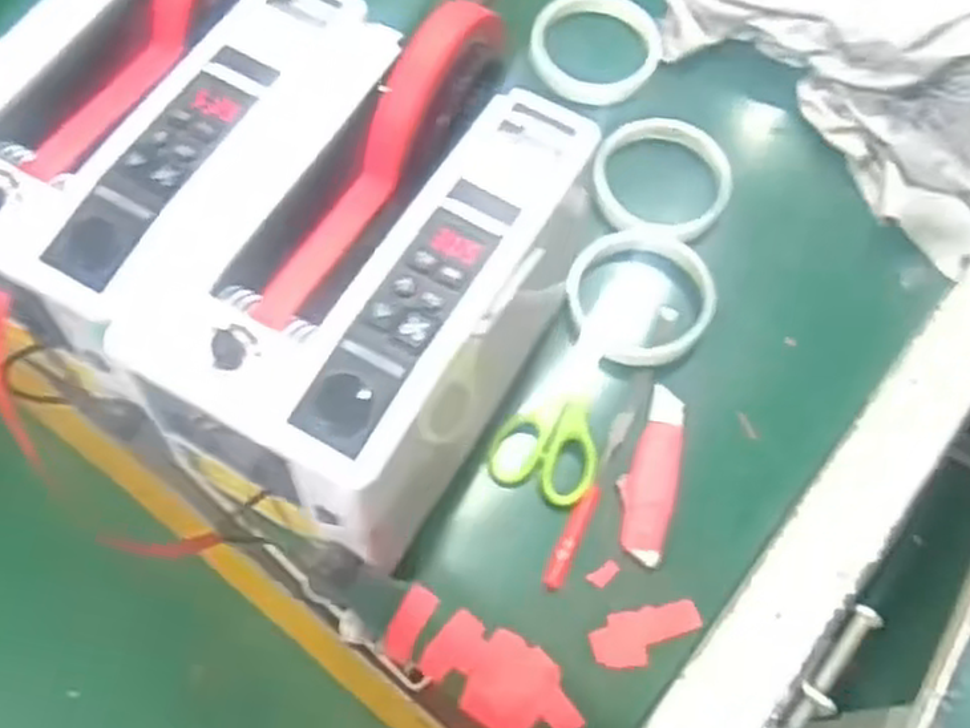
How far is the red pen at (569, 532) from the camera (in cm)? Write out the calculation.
Edges: (593, 485), (548, 590)
Actual span across the line of sight ≈ 6.0 cm
Apparent span = √((593 - 548)² + (590 - 485)²) = 114 px
Focal length ≈ 960 px
Distance from the camera = focal length × actual span / apparent span = 960 × 6.0 / 114 = 50.5 cm
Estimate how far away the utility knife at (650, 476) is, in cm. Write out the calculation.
Edges: (669, 389), (632, 557)
Actual span across the line of sight ≈ 9.5 cm
Apparent span = √((669 - 632)² + (557 - 389)²) = 172 px
Distance from the camera = focal length × actual span / apparent span = 960 × 9.5 / 172 = 53.0 cm
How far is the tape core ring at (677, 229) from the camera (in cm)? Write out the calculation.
Edges: (591, 179), (733, 179)
Actual span across the line of sight ≈ 8.9 cm
Apparent span = 733 - 591 = 142 px
Distance from the camera = focal length × actual span / apparent span = 960 × 8.9 / 142 = 60.2 cm
